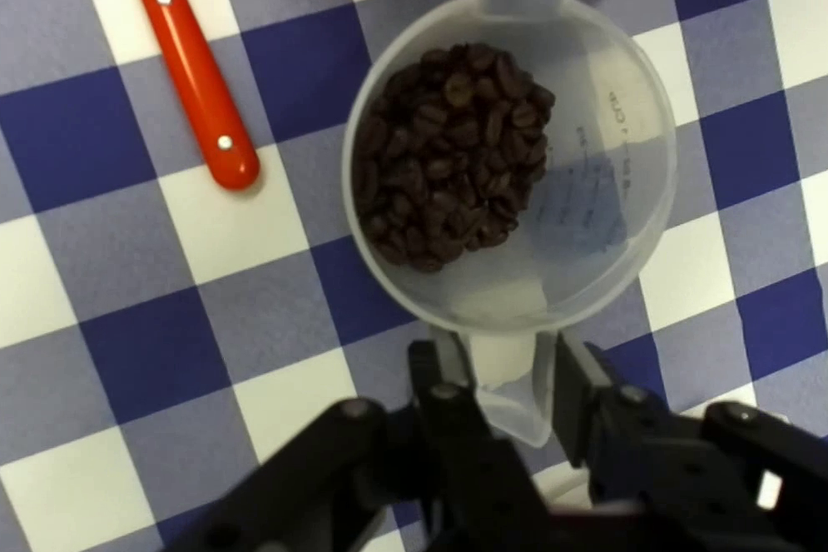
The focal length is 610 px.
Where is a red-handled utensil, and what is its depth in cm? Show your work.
Position in the image: (204, 96)
Endpoints: (179, 100), (224, 81)
Size in pixels = sqrt((224 - 179)**2 + (100 - 81)**2) = 49 px
Actual size ~ 1.7 cm
Depth = focal length * actual size / size in pixels = 610 * 1.7 / 49 = 21.2 cm
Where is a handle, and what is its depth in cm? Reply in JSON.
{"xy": [507, 364], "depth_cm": 26.0}
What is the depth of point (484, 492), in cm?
9.2
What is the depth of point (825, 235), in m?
0.280
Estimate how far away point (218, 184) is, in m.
0.221
